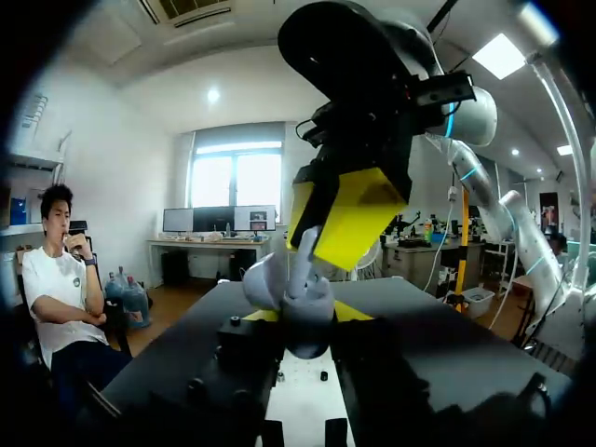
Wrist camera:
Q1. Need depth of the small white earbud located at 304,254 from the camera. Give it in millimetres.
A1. around 80 millimetres

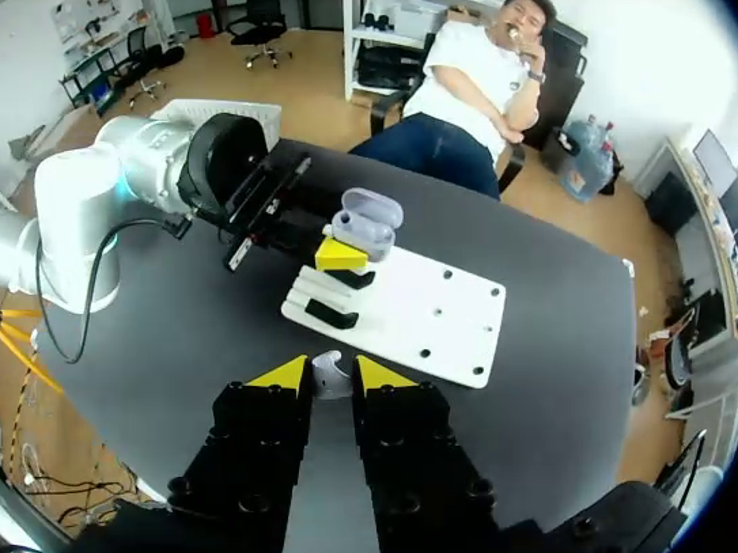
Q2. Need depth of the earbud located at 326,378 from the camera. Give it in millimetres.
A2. around 102 millimetres

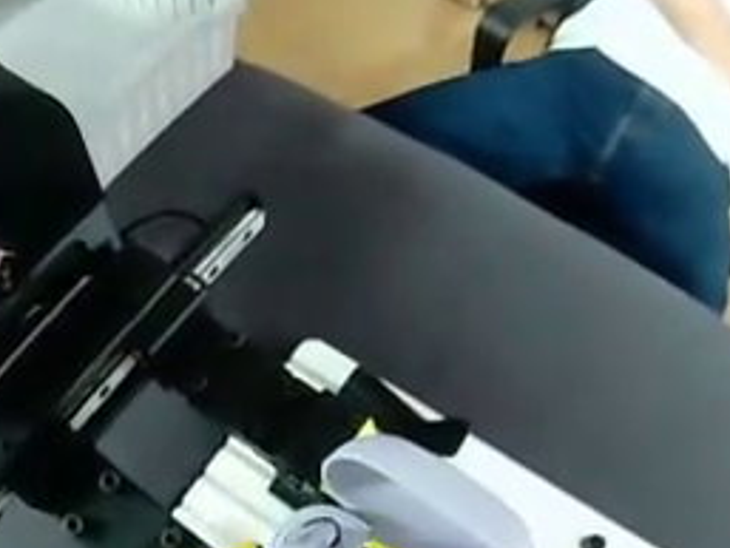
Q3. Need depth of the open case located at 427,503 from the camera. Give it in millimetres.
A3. around 110 millimetres

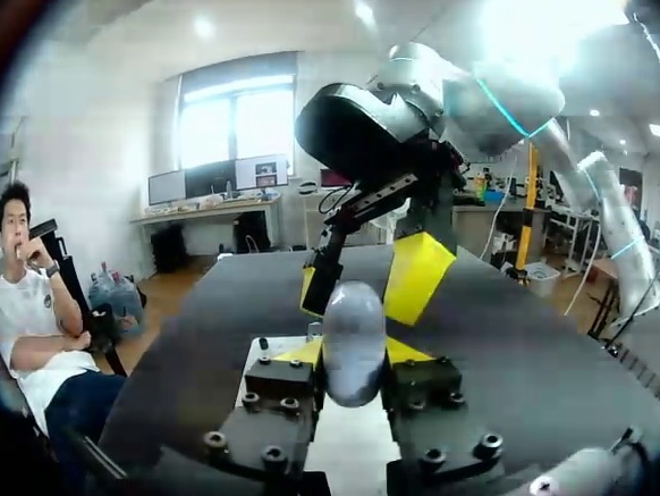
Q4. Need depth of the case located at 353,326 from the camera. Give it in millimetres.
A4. around 78 millimetres

